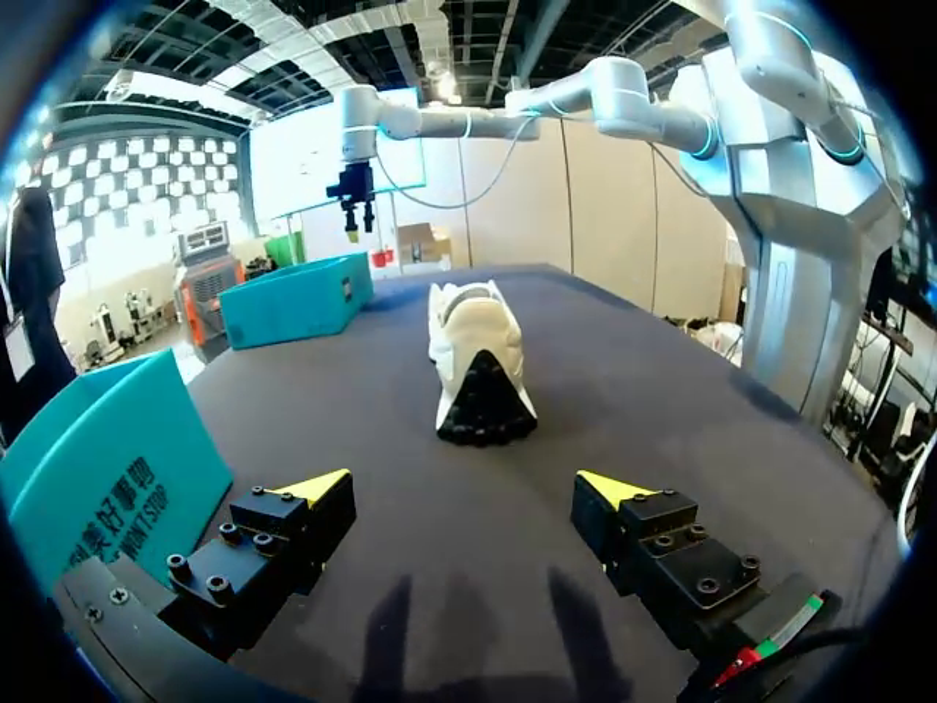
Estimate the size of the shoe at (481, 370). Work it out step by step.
Real size ≈ 15.3 cm
Edges: (474, 282), (487, 444)
Size in pixels = √((487 - 474)² + (444 - 282)²) = 163 px
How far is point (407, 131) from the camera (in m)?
0.582
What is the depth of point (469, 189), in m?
2.162
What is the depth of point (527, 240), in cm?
226.7
